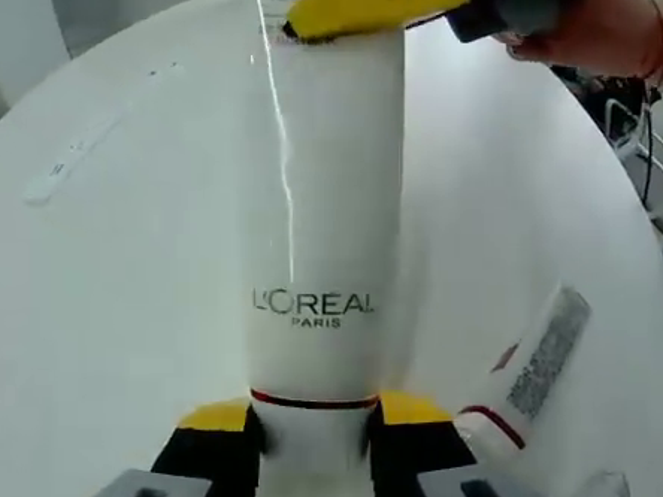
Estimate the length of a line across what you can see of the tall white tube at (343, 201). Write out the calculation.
Actual span ≈ 4.0 cm
Edge pixels: (244, 202), (398, 201)
Span in the image = √((398 − 244)² + (202 − 201)²) = 154 px
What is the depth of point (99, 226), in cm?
18.2
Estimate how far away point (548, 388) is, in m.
0.109
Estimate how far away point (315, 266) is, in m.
0.077
